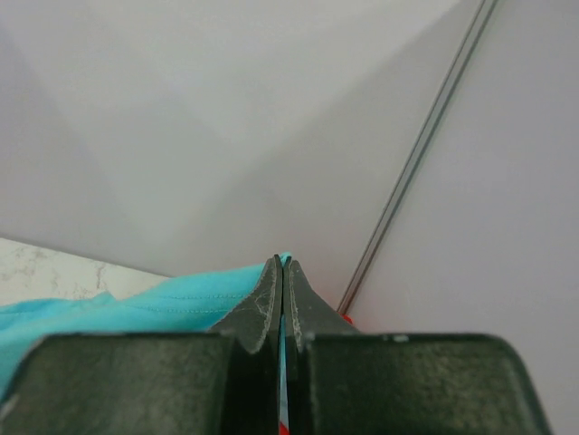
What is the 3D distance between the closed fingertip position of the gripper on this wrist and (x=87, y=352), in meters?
0.118

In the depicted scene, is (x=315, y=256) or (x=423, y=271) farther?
(x=315, y=256)

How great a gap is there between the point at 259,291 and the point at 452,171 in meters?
0.648

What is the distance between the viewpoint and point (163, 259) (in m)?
0.972

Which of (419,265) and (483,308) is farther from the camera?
(419,265)

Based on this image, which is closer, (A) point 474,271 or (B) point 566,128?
(B) point 566,128

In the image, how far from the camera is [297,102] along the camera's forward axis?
0.764 meters

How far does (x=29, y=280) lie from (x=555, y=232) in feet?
3.456

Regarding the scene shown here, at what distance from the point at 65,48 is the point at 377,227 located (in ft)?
2.624

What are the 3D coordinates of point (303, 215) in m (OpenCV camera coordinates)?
(0.039, -0.008, 0.892)

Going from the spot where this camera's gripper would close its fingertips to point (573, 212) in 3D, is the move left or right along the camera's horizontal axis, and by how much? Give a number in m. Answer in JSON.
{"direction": "right", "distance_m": 0.331}

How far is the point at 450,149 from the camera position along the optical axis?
686 millimetres

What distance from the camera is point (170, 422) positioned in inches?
1.13

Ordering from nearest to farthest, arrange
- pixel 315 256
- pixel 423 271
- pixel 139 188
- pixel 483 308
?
pixel 483 308 → pixel 423 271 → pixel 139 188 → pixel 315 256

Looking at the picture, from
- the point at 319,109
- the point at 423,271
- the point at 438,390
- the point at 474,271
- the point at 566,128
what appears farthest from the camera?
the point at 319,109

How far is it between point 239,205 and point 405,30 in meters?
0.525

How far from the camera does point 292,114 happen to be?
0.776 metres

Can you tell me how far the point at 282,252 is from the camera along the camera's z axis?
3.104 feet

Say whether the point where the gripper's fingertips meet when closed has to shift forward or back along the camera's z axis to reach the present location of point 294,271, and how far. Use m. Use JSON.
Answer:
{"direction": "back", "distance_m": 0.025}

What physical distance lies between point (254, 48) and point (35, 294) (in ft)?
2.465

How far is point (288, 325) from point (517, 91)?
0.620 metres

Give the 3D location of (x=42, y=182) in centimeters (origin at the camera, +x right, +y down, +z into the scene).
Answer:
(-61.4, -8.9, 87.3)

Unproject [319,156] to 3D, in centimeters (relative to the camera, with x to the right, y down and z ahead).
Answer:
(7.4, -14.3, 81.8)

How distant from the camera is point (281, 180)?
0.849 metres

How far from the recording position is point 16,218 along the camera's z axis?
0.927 metres

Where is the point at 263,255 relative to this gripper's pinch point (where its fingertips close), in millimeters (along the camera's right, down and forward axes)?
(-63, 78, 802)

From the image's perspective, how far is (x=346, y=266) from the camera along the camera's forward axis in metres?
0.961
